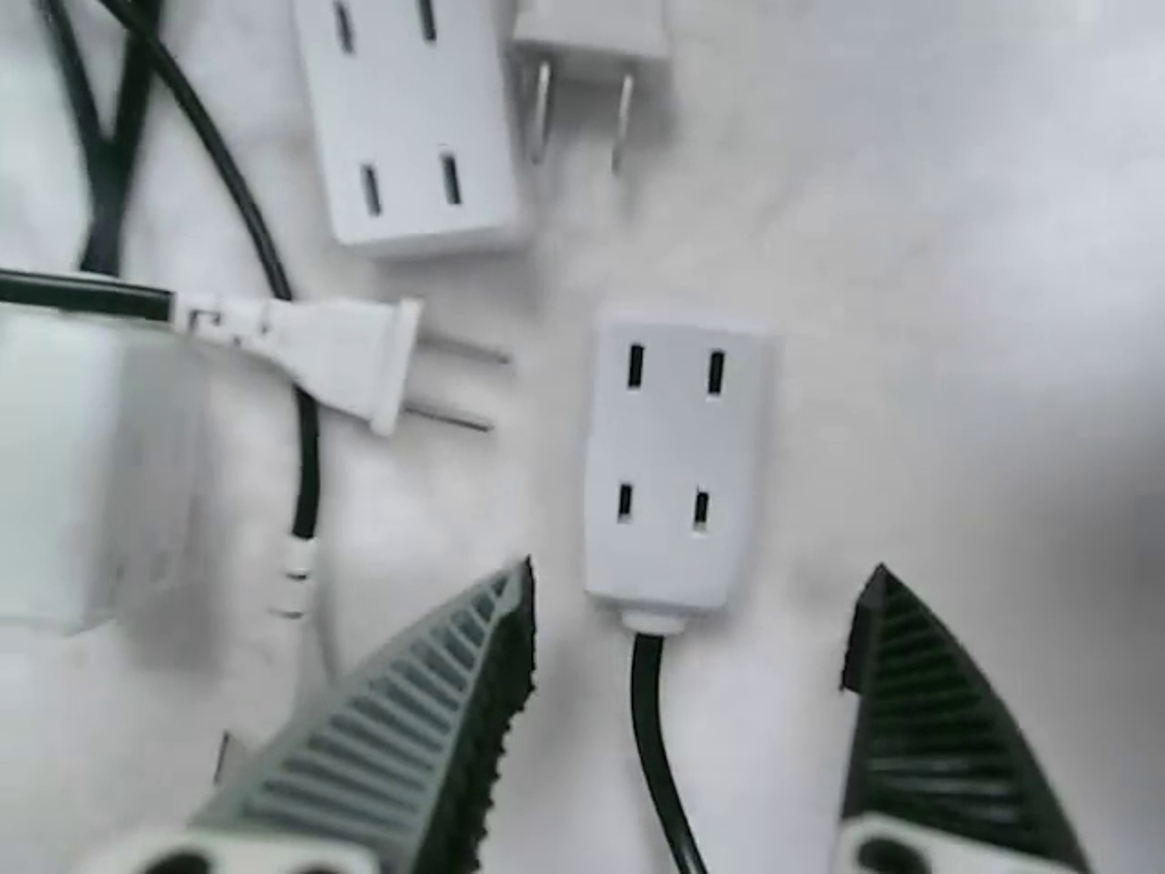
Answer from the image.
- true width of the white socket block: 3 cm
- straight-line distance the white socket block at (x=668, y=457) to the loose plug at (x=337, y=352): 6 cm
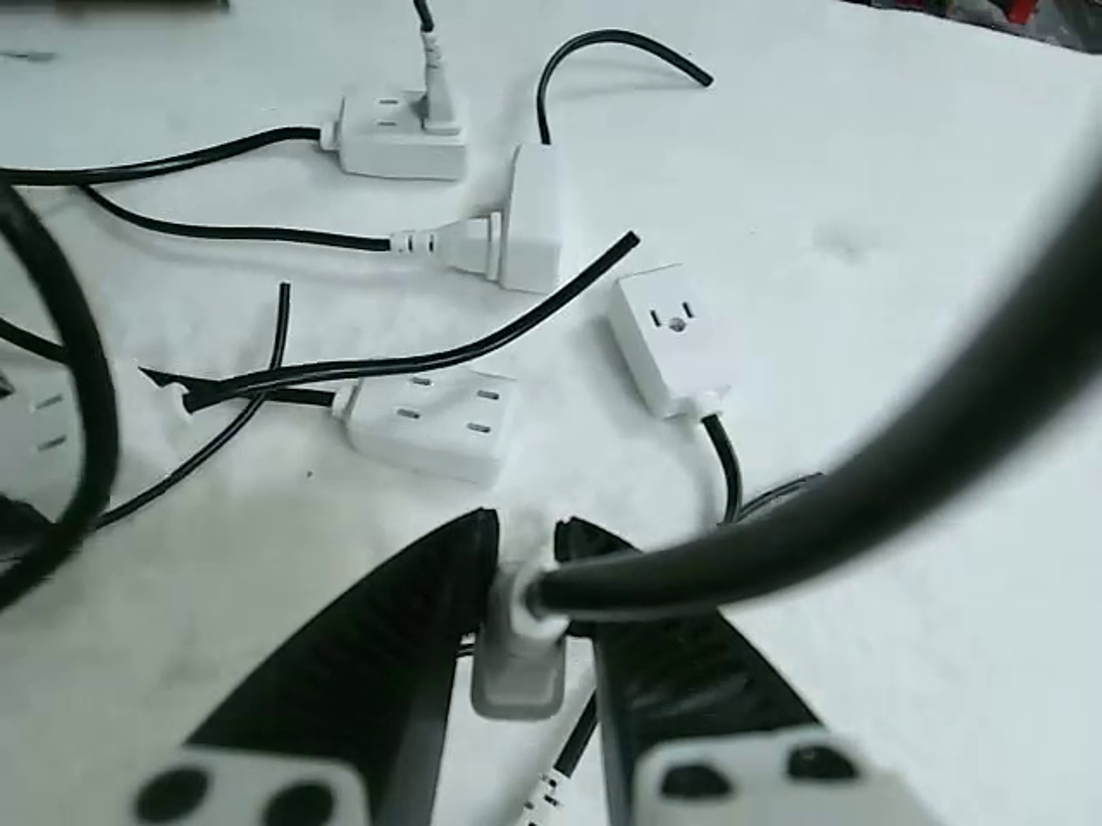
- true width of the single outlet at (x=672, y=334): 3 cm
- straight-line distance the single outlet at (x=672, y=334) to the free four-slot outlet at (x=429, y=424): 9 cm
